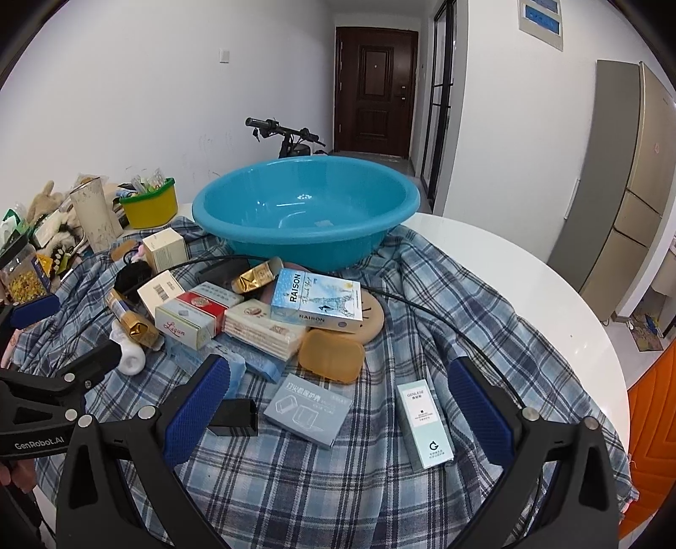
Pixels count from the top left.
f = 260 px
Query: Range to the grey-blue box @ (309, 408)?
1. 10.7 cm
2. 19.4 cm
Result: 2
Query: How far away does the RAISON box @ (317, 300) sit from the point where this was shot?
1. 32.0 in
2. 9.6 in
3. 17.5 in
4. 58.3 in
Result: 2
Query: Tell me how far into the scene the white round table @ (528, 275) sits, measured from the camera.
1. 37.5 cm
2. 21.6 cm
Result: 1
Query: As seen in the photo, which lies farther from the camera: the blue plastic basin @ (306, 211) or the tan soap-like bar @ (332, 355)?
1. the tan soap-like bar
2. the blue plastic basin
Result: 2
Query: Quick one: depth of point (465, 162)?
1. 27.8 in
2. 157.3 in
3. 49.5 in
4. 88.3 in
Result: 3
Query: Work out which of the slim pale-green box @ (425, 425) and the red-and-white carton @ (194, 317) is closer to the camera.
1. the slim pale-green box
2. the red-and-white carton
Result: 1
